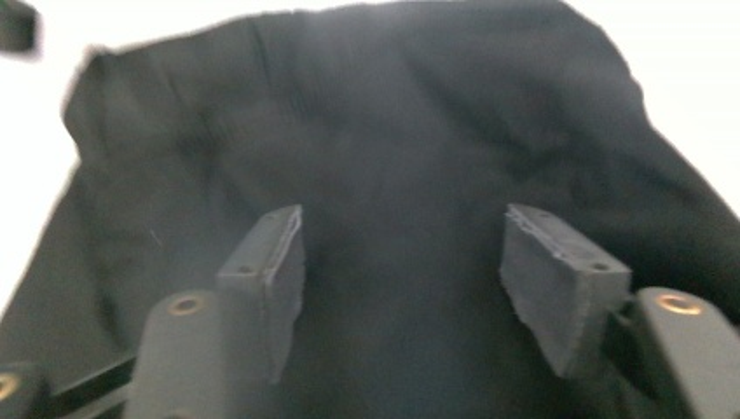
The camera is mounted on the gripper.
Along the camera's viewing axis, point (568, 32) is 0.15 meters out.
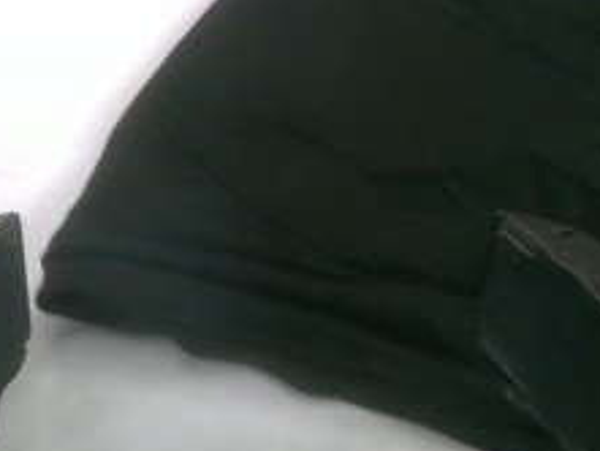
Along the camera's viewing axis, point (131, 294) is 0.12 meters out.
